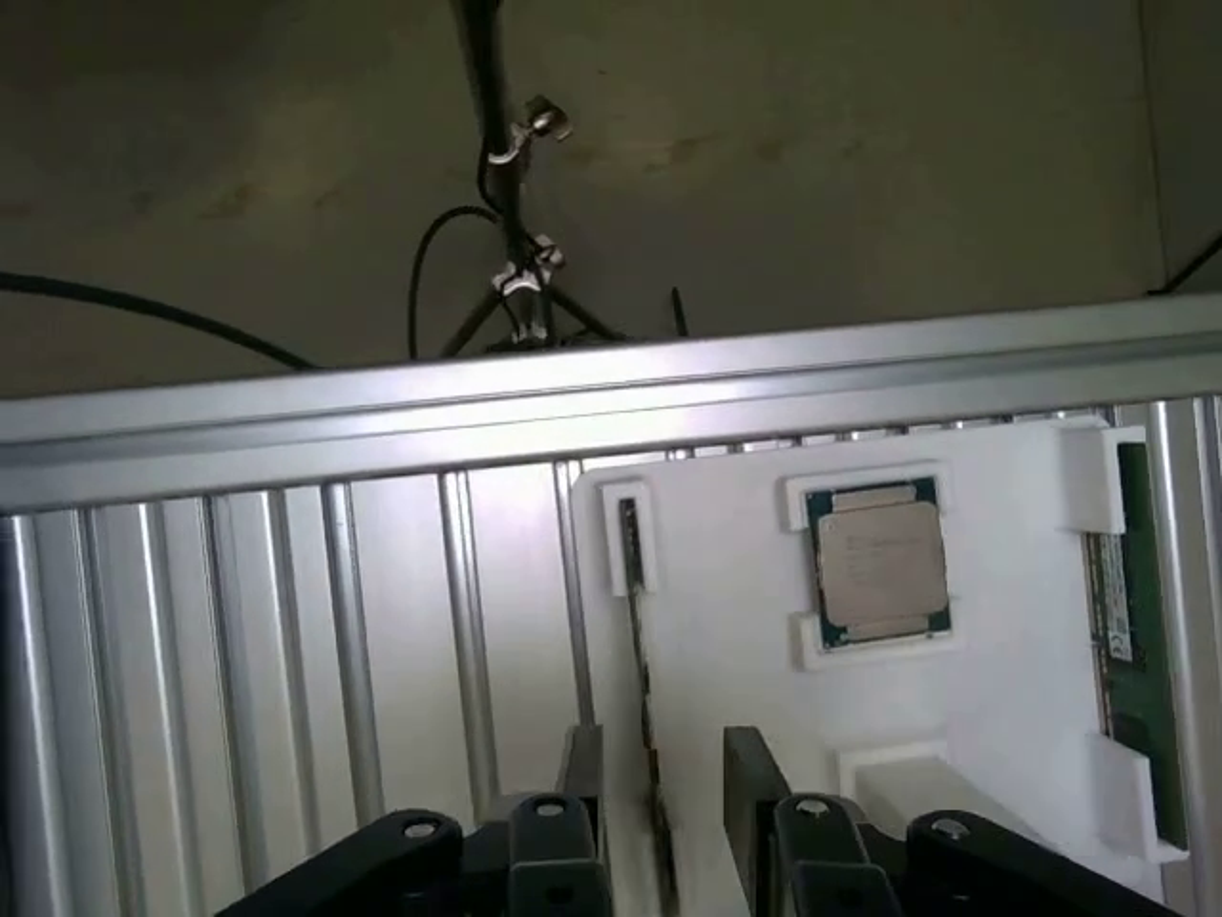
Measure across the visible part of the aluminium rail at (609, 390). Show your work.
True size: about 3.5 cm
Edges: (606, 349), (615, 450)
Apparent size = sqrt((615 - 606)^2 + (450 - 349)^2) = 101 px
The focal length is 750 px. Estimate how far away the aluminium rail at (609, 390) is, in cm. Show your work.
Distance from the camera = focal length * true size / apparent size = 750 * 3.5 / 101 = 26.0 cm
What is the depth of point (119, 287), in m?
1.063
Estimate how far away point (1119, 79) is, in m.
1.206
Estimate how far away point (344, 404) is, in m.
0.254
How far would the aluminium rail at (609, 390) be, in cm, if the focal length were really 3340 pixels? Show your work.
Distance from the camera = focal length * true size / apparent size = 3340 * 3.5 / 101 = 115.7 cm
